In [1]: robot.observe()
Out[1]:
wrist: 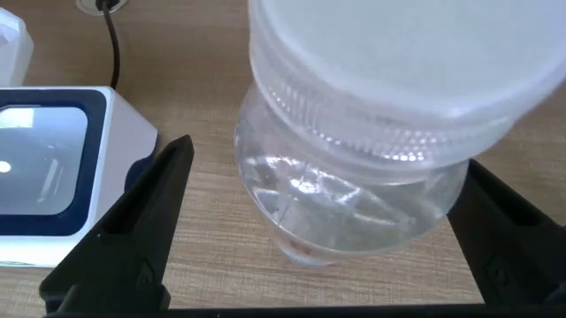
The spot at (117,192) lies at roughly 7.0 inches from the camera.
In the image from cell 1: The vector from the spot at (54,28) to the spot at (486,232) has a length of 15.2 inches.
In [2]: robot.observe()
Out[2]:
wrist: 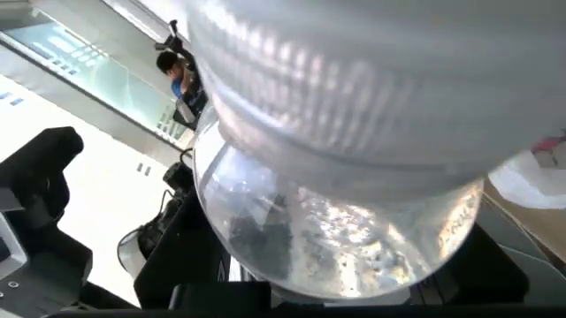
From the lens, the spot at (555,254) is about 15.5 inches away.
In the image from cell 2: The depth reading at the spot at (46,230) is 11.0 inches.
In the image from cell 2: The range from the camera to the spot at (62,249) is 11.6 inches.
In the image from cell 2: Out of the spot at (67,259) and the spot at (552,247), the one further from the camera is the spot at (552,247).
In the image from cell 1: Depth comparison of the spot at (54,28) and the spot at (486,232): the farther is the spot at (54,28).
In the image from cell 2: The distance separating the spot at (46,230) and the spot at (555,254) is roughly 24.5 inches.
